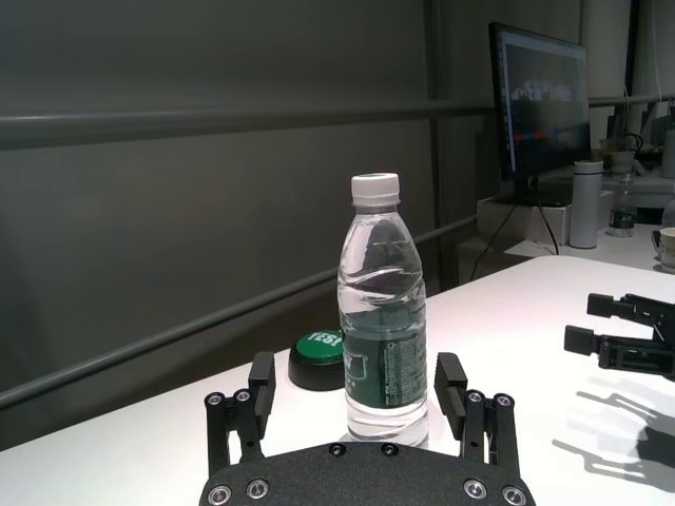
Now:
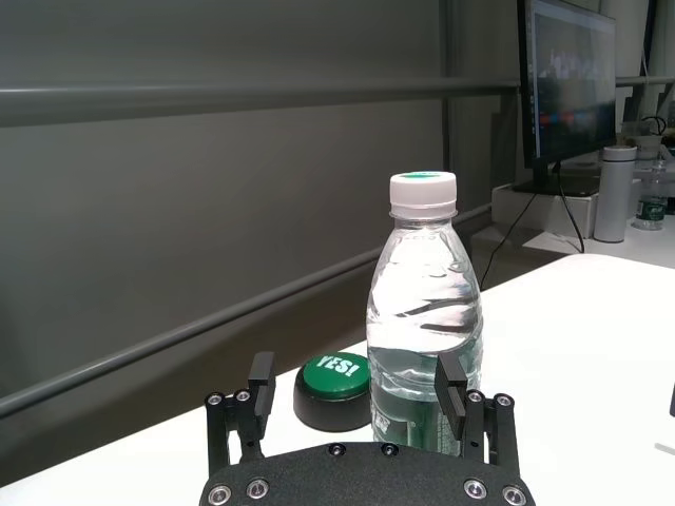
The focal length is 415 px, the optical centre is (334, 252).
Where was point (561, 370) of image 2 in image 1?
[514, 345]
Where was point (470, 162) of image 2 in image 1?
[457, 177]
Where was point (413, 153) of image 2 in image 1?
[404, 169]
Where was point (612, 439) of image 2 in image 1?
[544, 391]
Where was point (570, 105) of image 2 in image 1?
[543, 124]
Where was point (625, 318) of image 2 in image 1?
[576, 306]
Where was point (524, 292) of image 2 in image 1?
[493, 287]
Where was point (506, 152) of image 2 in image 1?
[490, 167]
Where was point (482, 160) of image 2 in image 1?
[470, 175]
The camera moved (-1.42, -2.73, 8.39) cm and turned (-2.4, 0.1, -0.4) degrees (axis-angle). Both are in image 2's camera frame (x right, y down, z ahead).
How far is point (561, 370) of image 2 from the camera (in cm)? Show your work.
Same point in image 1: (514, 345)
Lens distortion: small
Corrected for the turn = (514, 345) rotated by (2.4, -0.1, 0.4) degrees = (511, 328)
Shift in x = 511 - 561 = -50 px
Pixels from centre = 511 - 334 = 177 px
Depth = (focal length * move right - pixels from centre * move ahead) / shift = (415 * (-1.42) - 177 * 8.39) / (-50) = (-589.3 - 1485.03) / (-50) = -2074.33 / (-50) = 41.5 cm
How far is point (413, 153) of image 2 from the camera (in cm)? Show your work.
Same point in image 1: (404, 169)
Lens distortion: small
Corrected for the turn = (404, 169) rotated by (2.4, -0.1, 0.4) degrees = (405, 151)
Shift in x = 405 - 413 = -8 px, too small to triangulate
Depth by eye ~ 125.2 cm
